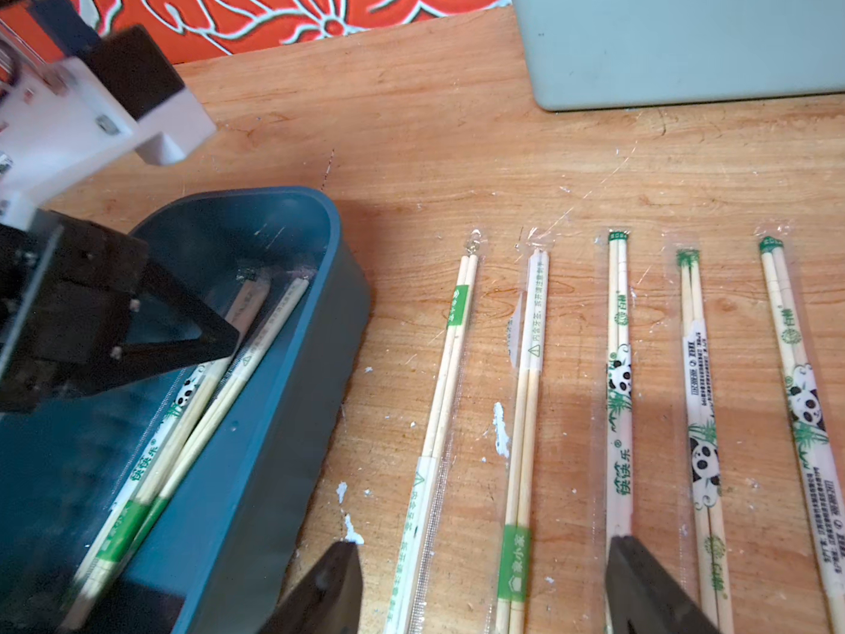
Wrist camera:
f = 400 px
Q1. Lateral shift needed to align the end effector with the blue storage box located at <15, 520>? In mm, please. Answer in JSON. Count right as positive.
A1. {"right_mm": -245}

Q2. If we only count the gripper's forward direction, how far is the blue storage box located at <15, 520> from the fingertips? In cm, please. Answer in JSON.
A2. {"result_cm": 8.2}

